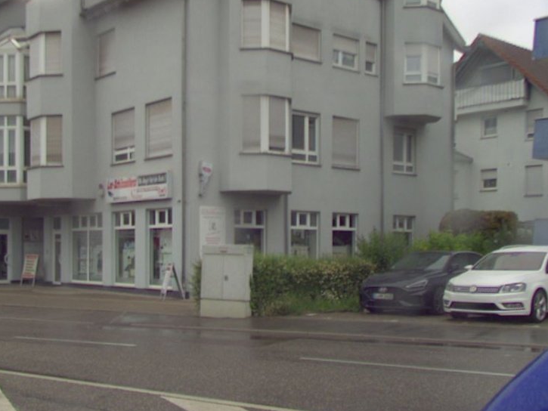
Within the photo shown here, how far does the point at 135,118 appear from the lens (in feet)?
78.6

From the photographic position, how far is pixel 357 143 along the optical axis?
2745cm

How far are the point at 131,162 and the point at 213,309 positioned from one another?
9299 mm

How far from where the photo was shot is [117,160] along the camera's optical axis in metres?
25.2

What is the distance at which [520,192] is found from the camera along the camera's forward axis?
40.3 metres

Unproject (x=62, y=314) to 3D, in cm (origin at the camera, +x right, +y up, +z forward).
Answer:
(-534, -267, 1847)

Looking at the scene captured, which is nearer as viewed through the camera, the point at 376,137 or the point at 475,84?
the point at 376,137

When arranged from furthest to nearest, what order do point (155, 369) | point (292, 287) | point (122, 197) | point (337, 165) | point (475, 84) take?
1. point (475, 84)
2. point (337, 165)
3. point (122, 197)
4. point (292, 287)
5. point (155, 369)

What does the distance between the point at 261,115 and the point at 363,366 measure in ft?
45.2

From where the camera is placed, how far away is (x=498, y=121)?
41.4 metres

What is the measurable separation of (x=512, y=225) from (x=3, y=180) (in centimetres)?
1810

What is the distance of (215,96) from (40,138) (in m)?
6.71

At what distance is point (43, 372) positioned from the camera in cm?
931

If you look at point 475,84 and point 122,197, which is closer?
point 122,197

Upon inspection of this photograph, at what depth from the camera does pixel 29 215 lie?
29.3 m

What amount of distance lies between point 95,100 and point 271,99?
266 inches

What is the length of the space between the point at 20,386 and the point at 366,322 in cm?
1797

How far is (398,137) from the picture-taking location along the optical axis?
3270cm

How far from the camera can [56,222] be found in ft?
93.1

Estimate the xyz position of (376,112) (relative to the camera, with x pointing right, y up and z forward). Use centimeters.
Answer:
(361, 321, 2811)

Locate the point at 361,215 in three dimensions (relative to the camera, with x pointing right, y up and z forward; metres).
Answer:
(3.01, -0.36, 27.27)

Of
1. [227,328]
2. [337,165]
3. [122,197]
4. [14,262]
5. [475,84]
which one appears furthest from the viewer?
[475,84]

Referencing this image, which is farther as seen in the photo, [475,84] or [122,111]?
[475,84]
